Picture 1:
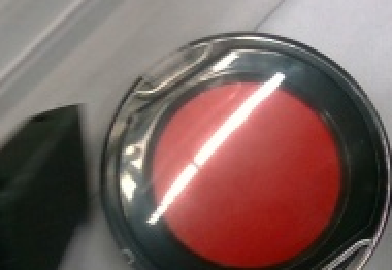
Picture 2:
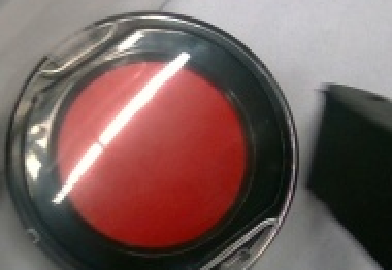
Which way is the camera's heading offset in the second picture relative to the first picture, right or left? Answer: Right
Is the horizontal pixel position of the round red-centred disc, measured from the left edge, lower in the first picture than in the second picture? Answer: No
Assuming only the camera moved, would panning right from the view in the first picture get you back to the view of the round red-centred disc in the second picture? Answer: Yes
